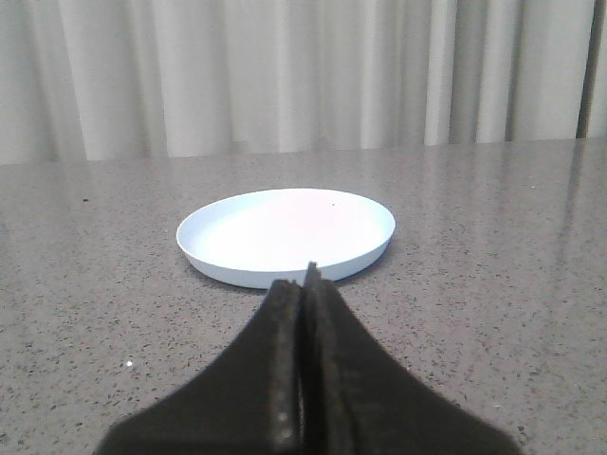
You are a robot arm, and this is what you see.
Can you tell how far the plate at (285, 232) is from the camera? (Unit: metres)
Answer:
The distance from the camera to the plate at (285, 232) is 0.430 m.
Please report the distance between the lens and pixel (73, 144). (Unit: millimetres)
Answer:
The z-distance from the camera to pixel (73, 144) is 754 mm.
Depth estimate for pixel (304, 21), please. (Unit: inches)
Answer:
The depth of pixel (304, 21) is 27.3 in.
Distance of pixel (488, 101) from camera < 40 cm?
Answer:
No
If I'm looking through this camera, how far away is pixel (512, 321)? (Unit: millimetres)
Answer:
Relative to the camera, pixel (512, 321) sits at a depth of 284 mm.
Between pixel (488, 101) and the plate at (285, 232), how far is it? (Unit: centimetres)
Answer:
As the crow flies, the plate at (285, 232) to pixel (488, 101) is 47.9 cm.
